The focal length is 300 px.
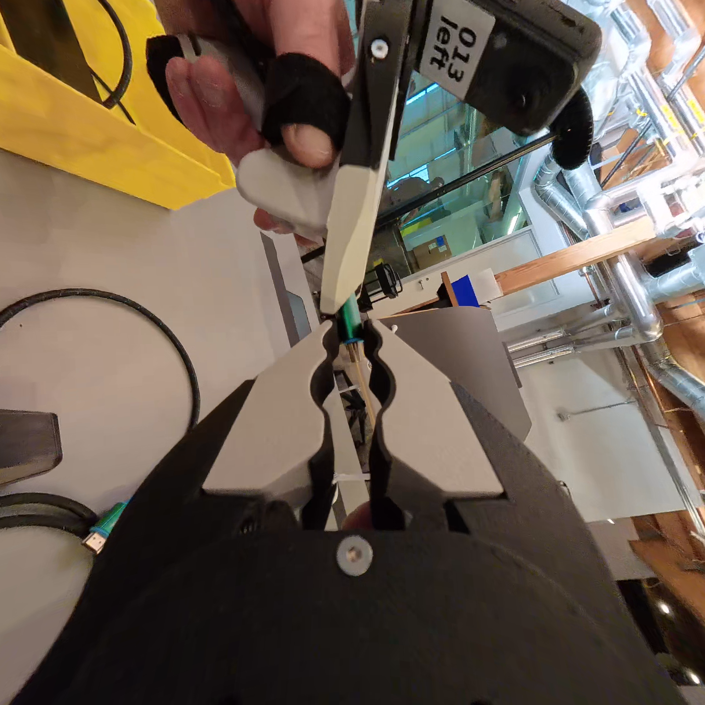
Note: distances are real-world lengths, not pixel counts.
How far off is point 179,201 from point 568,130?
1999mm

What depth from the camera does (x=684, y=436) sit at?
3047 mm

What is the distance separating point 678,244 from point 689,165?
88.7 cm

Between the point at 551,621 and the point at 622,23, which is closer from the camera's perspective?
the point at 551,621

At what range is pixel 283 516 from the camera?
0.06m

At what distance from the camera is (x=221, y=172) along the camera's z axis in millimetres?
396

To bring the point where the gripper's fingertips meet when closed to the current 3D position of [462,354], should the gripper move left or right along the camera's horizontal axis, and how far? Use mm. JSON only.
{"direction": "right", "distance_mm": 203}

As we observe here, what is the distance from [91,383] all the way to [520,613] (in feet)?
1.09

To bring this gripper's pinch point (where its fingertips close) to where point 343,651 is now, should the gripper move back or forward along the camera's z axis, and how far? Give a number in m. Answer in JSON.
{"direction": "back", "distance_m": 0.113}

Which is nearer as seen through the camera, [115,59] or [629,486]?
[115,59]

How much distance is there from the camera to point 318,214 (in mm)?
119

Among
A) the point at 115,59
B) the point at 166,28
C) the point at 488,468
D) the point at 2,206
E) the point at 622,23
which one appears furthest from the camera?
the point at 622,23

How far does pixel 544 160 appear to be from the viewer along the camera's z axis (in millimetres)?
3060

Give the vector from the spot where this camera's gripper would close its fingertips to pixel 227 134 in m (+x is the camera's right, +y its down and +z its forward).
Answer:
(-0.060, -0.089, -0.013)

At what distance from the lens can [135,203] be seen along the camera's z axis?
1.202 feet

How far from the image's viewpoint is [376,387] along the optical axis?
0.11 m

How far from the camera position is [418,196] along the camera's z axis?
1.81 m

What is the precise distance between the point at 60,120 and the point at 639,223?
10.974 feet

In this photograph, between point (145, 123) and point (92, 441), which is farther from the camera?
point (145, 123)

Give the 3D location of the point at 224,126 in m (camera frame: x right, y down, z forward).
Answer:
(-0.059, -0.104, 0.137)

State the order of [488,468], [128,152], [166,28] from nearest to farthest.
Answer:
[488,468] < [166,28] < [128,152]

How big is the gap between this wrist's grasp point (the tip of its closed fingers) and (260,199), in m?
0.07

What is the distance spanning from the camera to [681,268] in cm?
217.9

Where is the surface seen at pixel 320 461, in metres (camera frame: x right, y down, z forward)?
(-0.008, 0.026, 0.071)

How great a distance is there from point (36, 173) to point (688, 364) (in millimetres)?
4781

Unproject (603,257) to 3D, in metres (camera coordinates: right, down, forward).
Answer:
(2.037, -0.772, 2.397)

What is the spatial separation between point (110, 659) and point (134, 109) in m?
0.59
